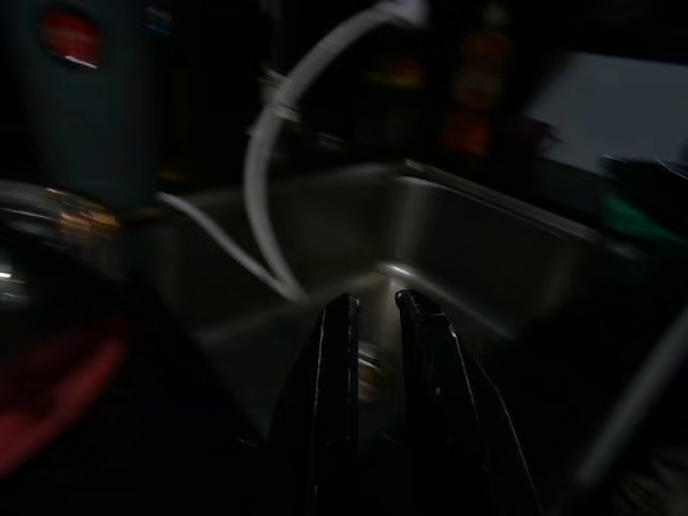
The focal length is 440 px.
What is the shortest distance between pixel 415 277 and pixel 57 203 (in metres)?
0.586

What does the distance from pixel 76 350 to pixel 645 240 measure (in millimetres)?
604

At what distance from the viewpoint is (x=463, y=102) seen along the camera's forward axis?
2.436ft

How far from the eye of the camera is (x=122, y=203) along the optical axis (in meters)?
0.444

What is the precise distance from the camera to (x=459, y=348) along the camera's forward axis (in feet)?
0.266

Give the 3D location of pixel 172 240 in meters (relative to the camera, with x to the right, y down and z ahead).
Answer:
(-0.196, -0.016, 0.493)

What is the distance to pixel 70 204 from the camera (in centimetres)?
26.0

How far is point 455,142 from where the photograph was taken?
30.35 inches

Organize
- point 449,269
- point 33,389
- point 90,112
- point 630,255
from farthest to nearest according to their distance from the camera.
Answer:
1. point 449,269
2. point 630,255
3. point 90,112
4. point 33,389

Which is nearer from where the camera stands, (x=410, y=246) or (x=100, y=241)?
(x=100, y=241)

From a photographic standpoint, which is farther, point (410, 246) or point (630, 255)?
point (410, 246)

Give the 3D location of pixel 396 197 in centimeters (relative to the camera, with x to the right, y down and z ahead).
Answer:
(8.3, -9.5, 72.9)

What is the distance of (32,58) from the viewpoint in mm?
353

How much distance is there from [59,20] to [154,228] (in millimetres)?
205

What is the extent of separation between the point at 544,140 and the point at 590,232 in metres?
0.312

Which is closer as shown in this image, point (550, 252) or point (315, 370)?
point (315, 370)

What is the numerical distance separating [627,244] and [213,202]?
508mm

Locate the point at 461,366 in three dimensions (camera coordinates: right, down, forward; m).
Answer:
(0.020, 0.020, 0.077)

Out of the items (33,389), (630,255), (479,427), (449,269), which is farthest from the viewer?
(449,269)

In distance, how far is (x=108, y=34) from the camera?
368 mm

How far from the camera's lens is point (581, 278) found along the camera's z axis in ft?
1.942

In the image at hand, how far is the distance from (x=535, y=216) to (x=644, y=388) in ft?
1.233

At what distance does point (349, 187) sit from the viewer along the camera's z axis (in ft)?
2.163
